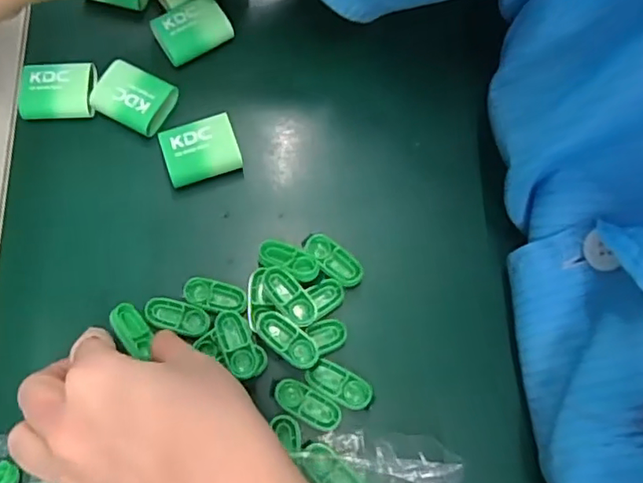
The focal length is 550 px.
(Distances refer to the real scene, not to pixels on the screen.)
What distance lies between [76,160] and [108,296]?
3.37 inches

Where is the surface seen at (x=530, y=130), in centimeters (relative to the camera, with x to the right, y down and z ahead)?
(9.9, -5.5, 28.9)

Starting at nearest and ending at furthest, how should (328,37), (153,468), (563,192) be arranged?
(153,468), (563,192), (328,37)

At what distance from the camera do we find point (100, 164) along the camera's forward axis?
31.5 centimetres

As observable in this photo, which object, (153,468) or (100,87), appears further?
(100,87)

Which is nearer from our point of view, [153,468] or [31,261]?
[153,468]

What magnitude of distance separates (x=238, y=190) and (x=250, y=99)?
2.34 inches

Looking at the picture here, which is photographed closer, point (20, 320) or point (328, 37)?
point (20, 320)

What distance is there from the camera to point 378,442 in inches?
10.99

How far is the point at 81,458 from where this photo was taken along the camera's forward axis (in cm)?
19.3

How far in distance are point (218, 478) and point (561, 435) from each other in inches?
5.92

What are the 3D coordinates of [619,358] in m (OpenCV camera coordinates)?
(0.115, 0.046, 0.241)

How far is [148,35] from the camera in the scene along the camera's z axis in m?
0.346

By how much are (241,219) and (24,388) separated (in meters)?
0.140

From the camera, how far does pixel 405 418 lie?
0.287m

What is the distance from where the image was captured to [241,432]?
19.4cm

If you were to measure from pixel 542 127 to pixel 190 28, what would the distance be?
20.6 cm

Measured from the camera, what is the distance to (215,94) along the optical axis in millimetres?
325

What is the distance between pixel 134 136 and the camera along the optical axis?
318mm

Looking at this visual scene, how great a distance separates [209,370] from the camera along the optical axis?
0.715 ft

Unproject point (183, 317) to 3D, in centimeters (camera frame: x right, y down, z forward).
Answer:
(-7.4, 4.0, 28.3)

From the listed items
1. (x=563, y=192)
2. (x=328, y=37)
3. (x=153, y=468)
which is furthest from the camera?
(x=328, y=37)

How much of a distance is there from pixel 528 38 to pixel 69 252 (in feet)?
0.865
